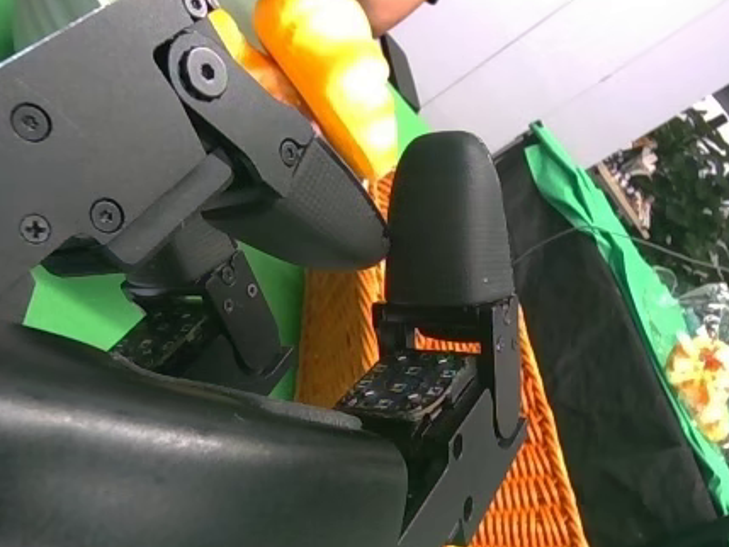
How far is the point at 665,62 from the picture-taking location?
2511 millimetres

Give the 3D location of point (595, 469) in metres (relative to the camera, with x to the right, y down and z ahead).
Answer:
(0.317, 0.270, 0.876)

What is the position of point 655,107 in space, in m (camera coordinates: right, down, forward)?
(1.190, -0.680, 2.644)

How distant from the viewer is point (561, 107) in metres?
2.62

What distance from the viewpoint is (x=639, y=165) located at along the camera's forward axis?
10.612 feet

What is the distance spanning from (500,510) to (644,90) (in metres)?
2.57

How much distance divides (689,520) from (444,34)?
199.6cm

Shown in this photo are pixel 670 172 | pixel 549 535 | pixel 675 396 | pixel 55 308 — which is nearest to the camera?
pixel 55 308

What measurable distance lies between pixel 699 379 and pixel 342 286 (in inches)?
28.83

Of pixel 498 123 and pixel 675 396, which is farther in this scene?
pixel 498 123

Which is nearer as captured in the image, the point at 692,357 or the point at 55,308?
the point at 55,308

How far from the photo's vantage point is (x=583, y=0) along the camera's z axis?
2.33 metres

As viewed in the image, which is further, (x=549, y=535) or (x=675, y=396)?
(x=675, y=396)

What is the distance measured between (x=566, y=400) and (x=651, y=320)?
18.8cm

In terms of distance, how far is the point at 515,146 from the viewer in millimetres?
1291

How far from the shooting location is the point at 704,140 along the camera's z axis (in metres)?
4.50

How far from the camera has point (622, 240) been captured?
1.13 metres

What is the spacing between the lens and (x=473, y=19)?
235.6cm

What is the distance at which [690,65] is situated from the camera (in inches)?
99.39

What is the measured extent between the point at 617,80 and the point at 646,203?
845 millimetres

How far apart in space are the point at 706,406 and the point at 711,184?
392.2 centimetres

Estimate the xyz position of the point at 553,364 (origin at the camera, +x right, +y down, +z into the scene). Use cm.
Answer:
(29.3, 14.2, 100.6)

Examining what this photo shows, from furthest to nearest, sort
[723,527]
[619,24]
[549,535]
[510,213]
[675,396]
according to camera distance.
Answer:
[619,24]
[510,213]
[675,396]
[723,527]
[549,535]
